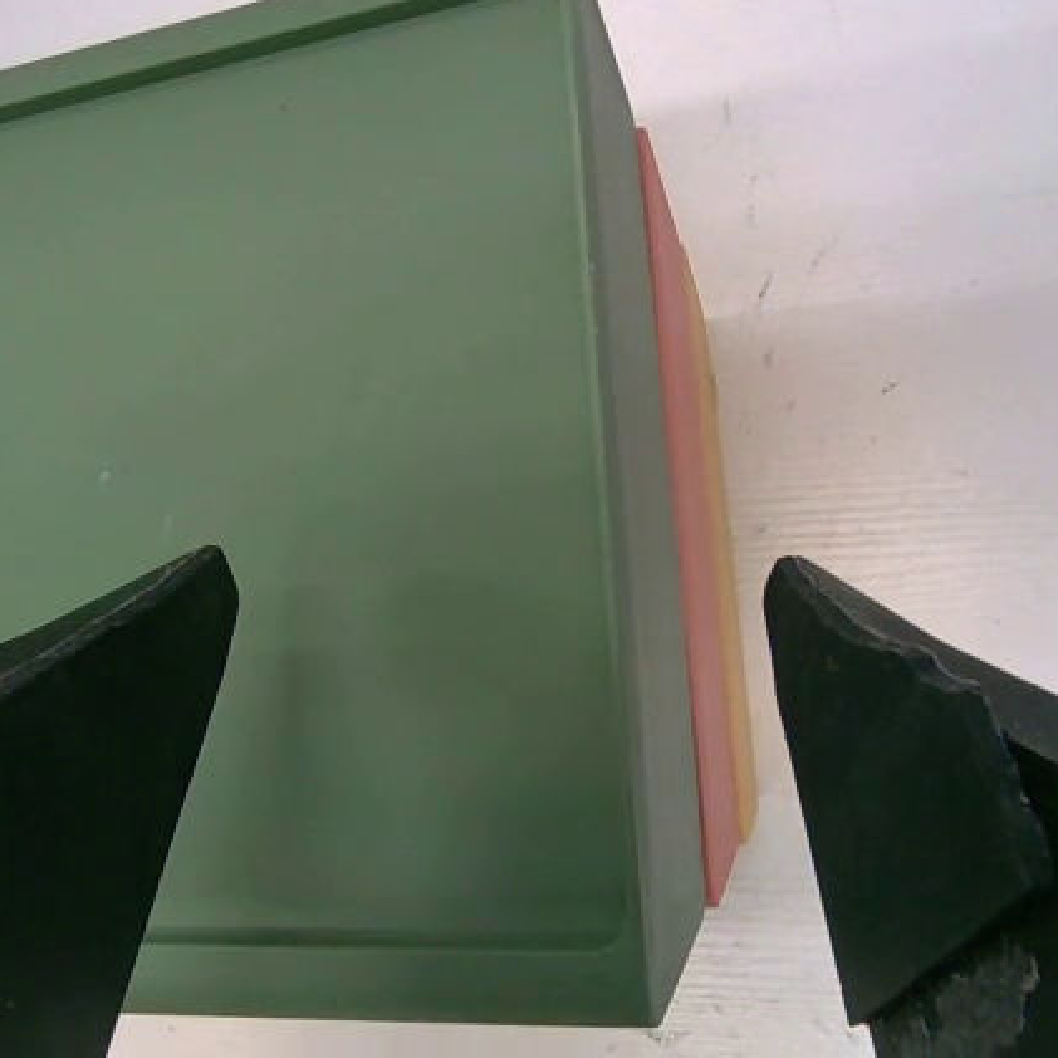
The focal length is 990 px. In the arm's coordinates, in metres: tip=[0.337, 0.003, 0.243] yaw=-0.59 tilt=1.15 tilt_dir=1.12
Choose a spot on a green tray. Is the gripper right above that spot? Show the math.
Green tray: at (272, 280)
Going straight down, the gripper lands at: (509, 584)
Gap right in the image ~ -0.046 m
Gap up in the image ~ 0.057 m
Image right, in the arm's axes = (cos(yaw), sin(yaw)) = (cos(-0.59), sin(-0.59)) = (0.831, -0.556)
Image up, in the arm's axes = (-sin(yaw), cos(yaw)) = (0.556, 0.831)
Move = gap right * image right + gap up * image up = -0.046 * (0.831, -0.556) + 0.057 * (0.556, 0.831) = (-0.007, 0.073) m
Goal = tip + move = (0.337, 0.003) + (-0.007, 0.073) = (0.330, 0.076) m
Length of the move = sqrt((-0.007)**2 + 0.073**2) = 0.073 m
Lined up (within 0.02 m)? 0.073 >= 0.02, so no
